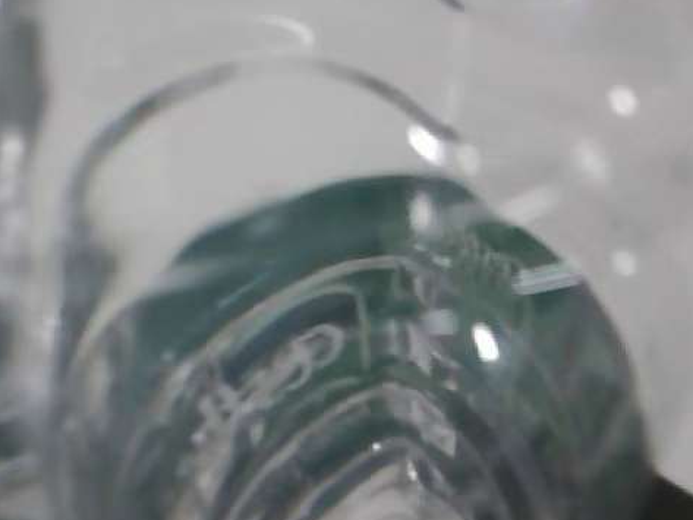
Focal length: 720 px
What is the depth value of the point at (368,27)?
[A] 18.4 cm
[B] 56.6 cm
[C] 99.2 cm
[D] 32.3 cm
D
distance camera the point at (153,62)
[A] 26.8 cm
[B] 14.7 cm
A
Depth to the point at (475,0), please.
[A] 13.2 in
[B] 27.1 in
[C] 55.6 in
A
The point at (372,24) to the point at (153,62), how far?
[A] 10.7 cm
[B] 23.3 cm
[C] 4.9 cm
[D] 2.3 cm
A
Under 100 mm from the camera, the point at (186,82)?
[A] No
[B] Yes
A
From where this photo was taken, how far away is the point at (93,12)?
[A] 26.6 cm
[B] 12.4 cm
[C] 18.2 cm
A
